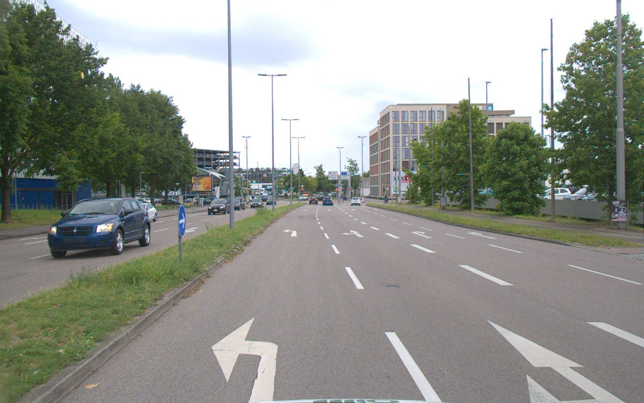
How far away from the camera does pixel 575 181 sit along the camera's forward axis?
26.9 metres

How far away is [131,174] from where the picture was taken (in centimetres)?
7384

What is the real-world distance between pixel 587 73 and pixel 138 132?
56.9 m

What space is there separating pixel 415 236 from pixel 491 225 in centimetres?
757

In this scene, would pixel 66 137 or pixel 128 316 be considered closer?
pixel 128 316

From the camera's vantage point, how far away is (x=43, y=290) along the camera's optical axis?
8.11m

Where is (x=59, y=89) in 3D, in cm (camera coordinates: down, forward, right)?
(-684, 3569, -1767)

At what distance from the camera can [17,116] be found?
29047 mm

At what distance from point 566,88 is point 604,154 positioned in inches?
143

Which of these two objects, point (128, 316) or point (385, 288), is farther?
point (385, 288)

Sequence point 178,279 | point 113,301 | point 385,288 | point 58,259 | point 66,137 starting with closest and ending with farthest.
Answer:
point 113,301 → point 178,279 → point 385,288 → point 58,259 → point 66,137

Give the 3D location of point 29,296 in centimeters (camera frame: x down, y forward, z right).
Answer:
(140, 814, -448)

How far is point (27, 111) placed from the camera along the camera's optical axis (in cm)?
2993

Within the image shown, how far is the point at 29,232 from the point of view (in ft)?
98.1

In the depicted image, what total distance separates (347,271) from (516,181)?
3125 cm

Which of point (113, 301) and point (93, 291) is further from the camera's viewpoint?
point (93, 291)

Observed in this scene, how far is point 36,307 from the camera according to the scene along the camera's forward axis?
22.0 ft

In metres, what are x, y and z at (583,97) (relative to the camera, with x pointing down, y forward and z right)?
(-4.76, 26.90, 12.73)

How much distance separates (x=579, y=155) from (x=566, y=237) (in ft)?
25.1

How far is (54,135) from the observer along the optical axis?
35.0 m

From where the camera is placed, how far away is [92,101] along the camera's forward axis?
40.4 m

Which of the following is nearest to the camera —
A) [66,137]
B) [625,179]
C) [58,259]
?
[58,259]

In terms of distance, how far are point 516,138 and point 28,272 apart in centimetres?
3505
